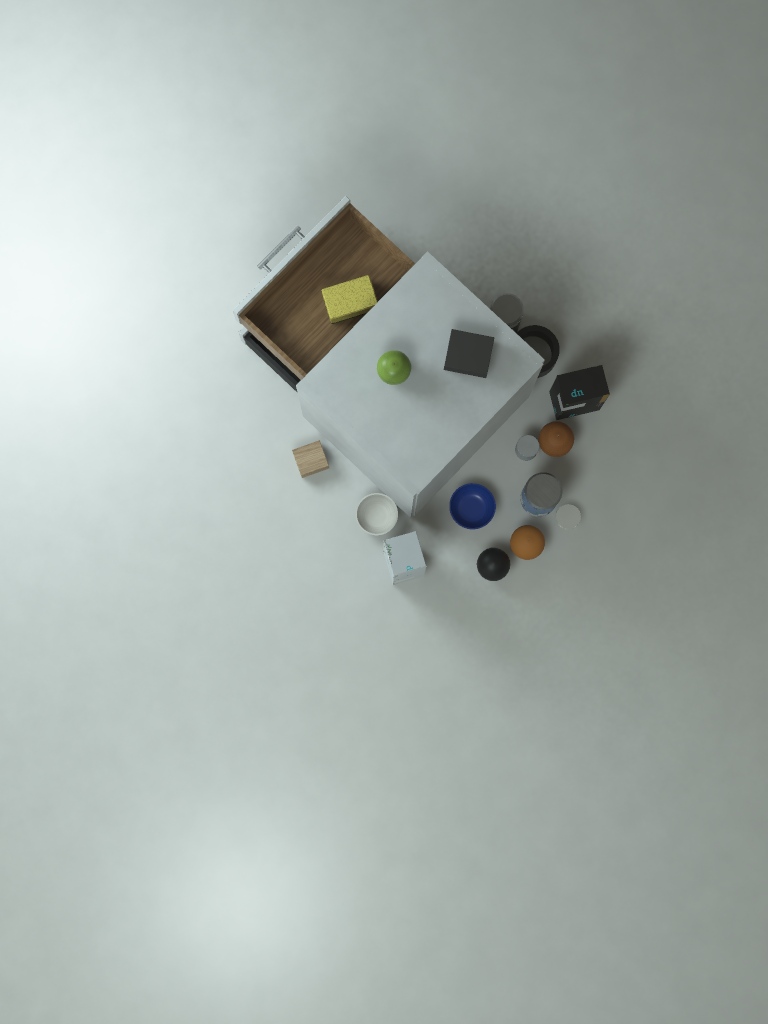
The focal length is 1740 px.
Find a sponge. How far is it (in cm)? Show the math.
Position in the image: (349, 299)
Endpoints: (326, 306), (374, 292)
Size in pixels = √((374 - 326)² + (306 - 292)²) = 50 px
Actual size ≈ 9.5 cm
Distance = focal length × actual size / size in pixels = 1740 × 9.5 / 50 = 330.6 cm
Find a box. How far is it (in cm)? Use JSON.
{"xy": [579, 392], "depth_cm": 337.5}
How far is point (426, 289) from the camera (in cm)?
325.3
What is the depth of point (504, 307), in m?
3.44
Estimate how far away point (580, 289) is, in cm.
356.8
